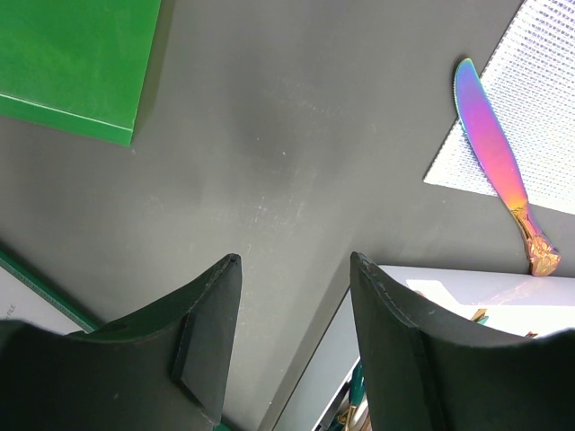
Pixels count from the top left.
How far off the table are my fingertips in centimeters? The tips are 4.1cm up.
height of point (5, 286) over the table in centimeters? It's 2.2cm up.
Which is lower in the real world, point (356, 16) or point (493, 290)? It's point (356, 16).
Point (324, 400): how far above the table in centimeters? Its height is 3.3cm.
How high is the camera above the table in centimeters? It's 14.8cm up.
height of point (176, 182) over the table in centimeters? It's 0.0cm up.
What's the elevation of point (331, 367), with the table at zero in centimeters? It's 2.2cm up.
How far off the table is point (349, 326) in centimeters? Its height is 1.7cm.
